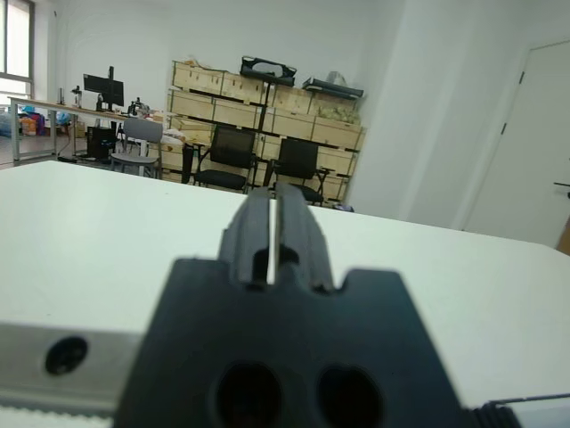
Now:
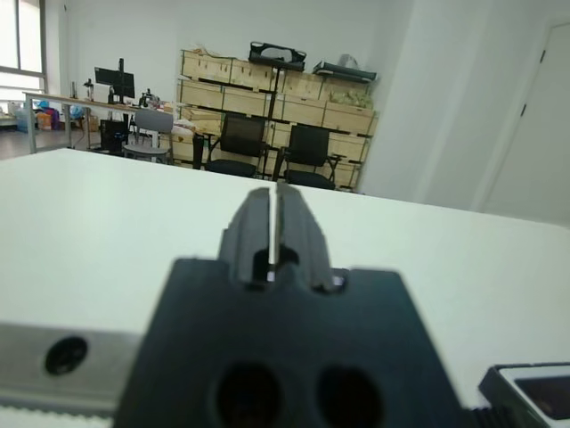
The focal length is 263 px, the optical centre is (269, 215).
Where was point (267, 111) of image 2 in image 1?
[257, 124]
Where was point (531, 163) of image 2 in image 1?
[510, 180]
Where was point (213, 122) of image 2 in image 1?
[203, 133]
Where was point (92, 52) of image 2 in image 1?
[82, 59]
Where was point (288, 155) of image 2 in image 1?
[277, 167]
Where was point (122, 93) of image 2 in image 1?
[111, 100]
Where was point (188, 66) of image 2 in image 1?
[179, 77]
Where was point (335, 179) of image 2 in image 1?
[323, 192]
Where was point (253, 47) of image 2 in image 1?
[244, 61]
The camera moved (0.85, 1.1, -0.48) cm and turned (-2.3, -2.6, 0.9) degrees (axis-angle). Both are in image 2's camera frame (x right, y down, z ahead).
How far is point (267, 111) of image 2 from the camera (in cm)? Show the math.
Same point in image 1: (257, 124)
Lens distortion: small
Corrected for the turn = (257, 124) rotated by (2.3, 2.6, -0.9) degrees = (267, 112)
Disparity in y = 112 - 111 = 1 px, too small to triangulate
Estimated depth ≈ 266.5 cm
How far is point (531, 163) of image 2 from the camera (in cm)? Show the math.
Same point in image 1: (510, 180)
Lens distortion: too large to triangulate
Estimated depth ≈ 230.9 cm
